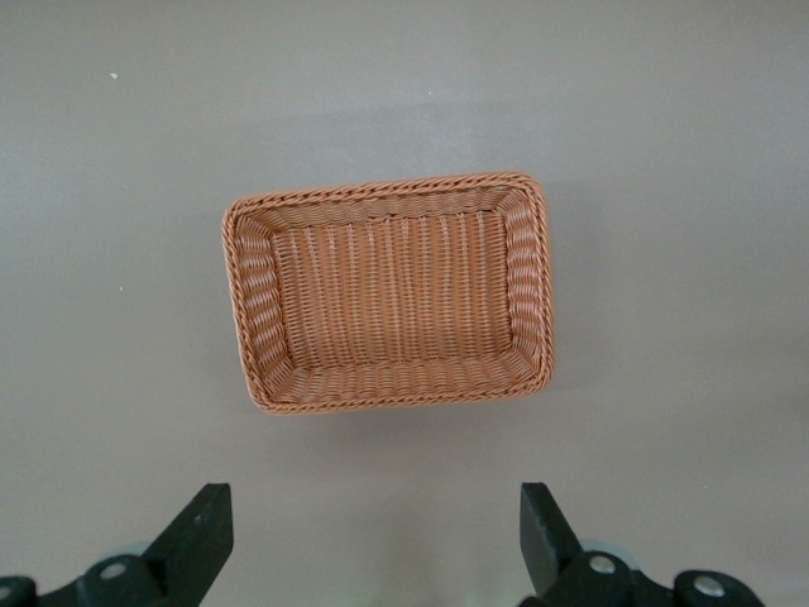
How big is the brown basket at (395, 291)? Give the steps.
True size ≈ 34.0 cm
Opposite edges: (234, 308), (549, 280)
Size in the image = √((549 - 234)² + (308 - 280)²) = 316 px
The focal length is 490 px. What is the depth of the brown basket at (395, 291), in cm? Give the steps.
Distance = focal length · true size / size in the image = 490 · 34.0 / 316 = 52.7 cm
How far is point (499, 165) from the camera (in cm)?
55.4
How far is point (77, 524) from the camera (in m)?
0.644
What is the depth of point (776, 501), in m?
0.621
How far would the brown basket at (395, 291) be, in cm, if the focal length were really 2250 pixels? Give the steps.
Distance = focal length · true size / size in the image = 2250 · 34.0 / 316 = 242.1 cm
